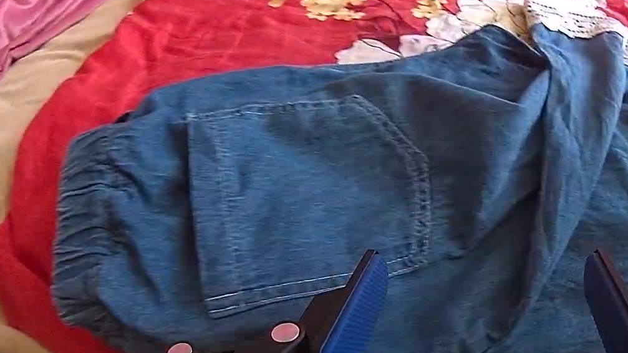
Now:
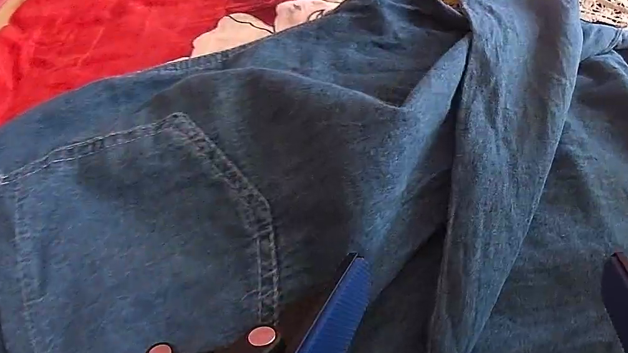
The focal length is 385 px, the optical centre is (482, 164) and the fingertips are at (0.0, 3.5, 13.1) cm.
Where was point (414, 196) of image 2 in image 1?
[519, 166]
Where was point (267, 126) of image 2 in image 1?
[423, 112]
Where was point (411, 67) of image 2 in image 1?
[508, 89]
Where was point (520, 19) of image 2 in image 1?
[580, 60]
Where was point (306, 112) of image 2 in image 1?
[458, 103]
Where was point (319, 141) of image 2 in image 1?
[466, 121]
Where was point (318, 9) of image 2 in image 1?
[432, 43]
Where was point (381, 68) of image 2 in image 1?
[488, 87]
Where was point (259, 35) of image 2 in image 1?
[392, 57]
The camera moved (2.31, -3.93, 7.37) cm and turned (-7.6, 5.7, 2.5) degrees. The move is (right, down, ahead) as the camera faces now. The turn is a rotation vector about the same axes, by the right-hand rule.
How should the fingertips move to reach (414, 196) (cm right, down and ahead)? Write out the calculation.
In image 1: (519, 166)
Lens distortion: small
Without the rotation = (519, 166) rotated by (7.6, -5.7, -2.5) degrees = (480, 114)
Parallax in y = 114 − 196 = -82 px
Pixels from centre = 114 − 164 = -50 px
Depth = (focal length × move down − pixels from centre × move ahead) / parallax = (385 × (-3.93) − (-50) × 7.37) / (-82) = (-1513.05 − (-368.5)) / (-82) = -1144.55 / (-82) = 14.0 cm
Right of the camera = (x − centre x) × depth / focal length = (414 − 482) × 14.0 / 385 = -2.5 cm
Down from the camera = (y − centre y) × depth / focal length = (196 − 164) × 14.0 / 385 = 1.2 cm
From the fingertips = (right, down, depth) − fingertips = (-2.5, 1.2, 14.0) − (0.0, 3.5, 13.1) = (-2.5, -2.3, 0.9) cm
Between the fingers? no
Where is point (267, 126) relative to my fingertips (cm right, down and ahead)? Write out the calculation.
In image 1: (423, 112)
Lens distortion: too large to triangulate
Estimated depth ≈ 11.6 cm
Right of the camera ≈ -7.3 cm
Down from the camera ≈ -1.3 cm
From the fingertips = (right, down, depth) − fingertips = (-7.3, -1.3, 11.6) − (0.0, 3.5, 13.1) = (-7.3, -4.8, -1.5) cm
Between the fingers? no
